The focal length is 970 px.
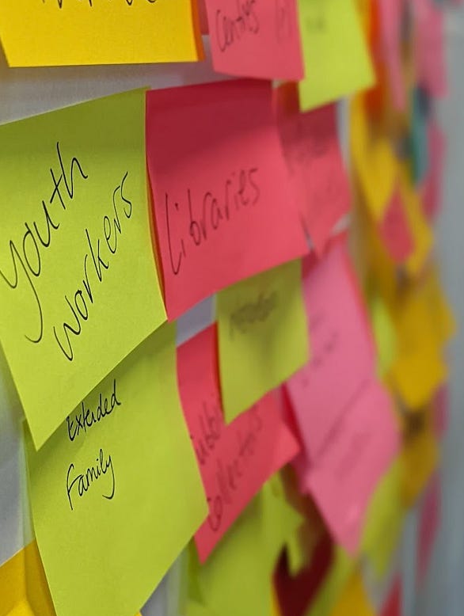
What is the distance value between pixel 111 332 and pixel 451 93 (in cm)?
80

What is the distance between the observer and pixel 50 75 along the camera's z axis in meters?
0.28

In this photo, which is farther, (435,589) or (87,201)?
(435,589)

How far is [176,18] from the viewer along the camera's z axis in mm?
341

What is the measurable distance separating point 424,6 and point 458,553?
0.70 m

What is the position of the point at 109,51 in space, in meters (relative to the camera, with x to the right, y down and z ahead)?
(-0.04, -0.08, 0.30)

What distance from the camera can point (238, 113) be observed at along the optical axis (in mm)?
423

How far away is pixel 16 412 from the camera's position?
0.91ft

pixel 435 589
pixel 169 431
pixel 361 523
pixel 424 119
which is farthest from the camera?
pixel 435 589

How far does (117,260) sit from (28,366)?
0.06m

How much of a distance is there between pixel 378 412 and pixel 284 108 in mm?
265

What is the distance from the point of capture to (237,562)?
0.46 m

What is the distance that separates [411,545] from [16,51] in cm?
78

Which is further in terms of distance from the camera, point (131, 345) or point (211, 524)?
point (211, 524)

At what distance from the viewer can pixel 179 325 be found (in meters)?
0.39

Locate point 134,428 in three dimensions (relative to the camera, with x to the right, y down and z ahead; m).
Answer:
(-0.03, 0.04, 0.34)

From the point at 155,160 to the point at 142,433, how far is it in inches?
3.8

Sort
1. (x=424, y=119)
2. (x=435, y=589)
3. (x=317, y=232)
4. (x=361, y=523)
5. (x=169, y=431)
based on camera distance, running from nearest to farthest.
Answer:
(x=169, y=431)
(x=317, y=232)
(x=361, y=523)
(x=424, y=119)
(x=435, y=589)

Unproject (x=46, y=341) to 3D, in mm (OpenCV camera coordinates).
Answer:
(-52, 9, 272)

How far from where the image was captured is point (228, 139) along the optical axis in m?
0.41

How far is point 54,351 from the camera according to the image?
0.90 ft

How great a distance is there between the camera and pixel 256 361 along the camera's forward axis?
46 centimetres

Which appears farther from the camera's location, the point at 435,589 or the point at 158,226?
the point at 435,589
